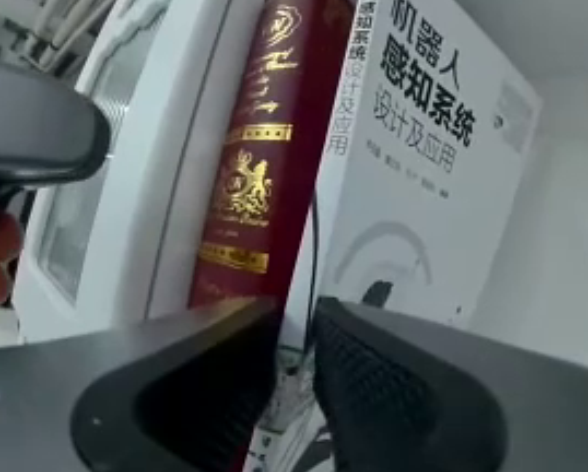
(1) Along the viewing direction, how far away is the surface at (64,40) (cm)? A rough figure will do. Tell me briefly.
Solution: Estimated at 182 cm.
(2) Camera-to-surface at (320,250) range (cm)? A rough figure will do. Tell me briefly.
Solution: Roughly 13 cm from the viewpoint.
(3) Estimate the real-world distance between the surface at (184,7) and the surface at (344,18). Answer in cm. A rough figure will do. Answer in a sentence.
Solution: They're about 11 cm apart.
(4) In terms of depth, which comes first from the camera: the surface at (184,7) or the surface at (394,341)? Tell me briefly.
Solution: The surface at (394,341), by the look of it.
